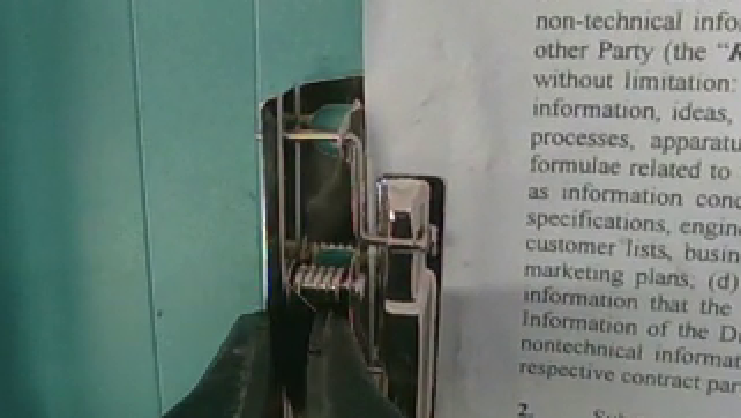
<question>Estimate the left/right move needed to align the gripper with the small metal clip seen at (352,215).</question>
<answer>0.009 meters right.</answer>
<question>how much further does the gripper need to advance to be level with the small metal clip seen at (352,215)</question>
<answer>0.014 meters.</answer>
